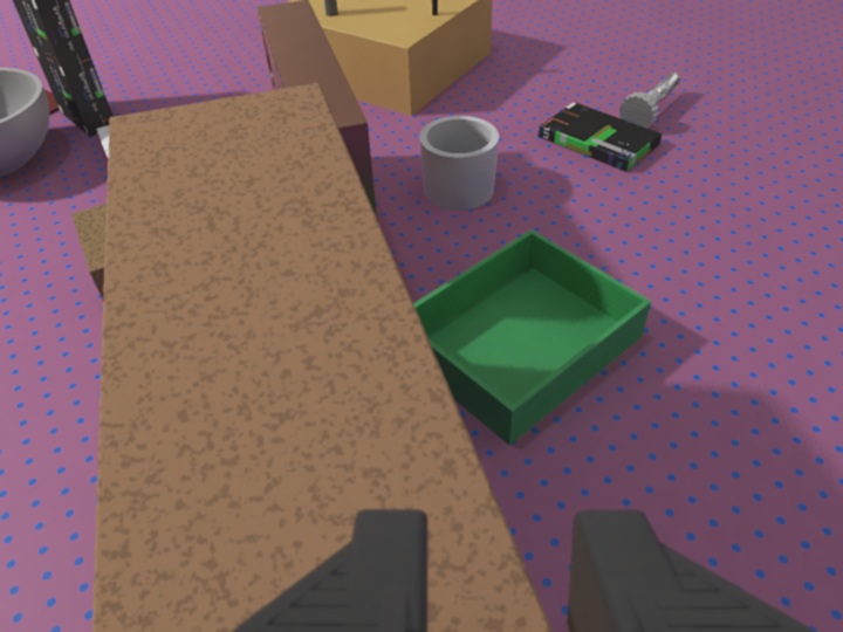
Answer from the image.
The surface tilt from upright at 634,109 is 0 degrees.
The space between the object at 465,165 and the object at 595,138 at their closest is 0.069m.
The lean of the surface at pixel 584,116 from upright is 90 degrees.
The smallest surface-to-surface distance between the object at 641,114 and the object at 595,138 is 0.006m.
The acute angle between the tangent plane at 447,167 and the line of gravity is 2 degrees.
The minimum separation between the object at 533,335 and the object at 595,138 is 0.130m.
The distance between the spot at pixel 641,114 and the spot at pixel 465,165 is 0.173m.
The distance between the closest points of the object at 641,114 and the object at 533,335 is 0.187m.
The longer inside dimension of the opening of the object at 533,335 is 0.104m.
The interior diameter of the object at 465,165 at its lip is 0.045m.
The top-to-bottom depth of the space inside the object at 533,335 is 0.025m.
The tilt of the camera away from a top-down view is 45 degrees.
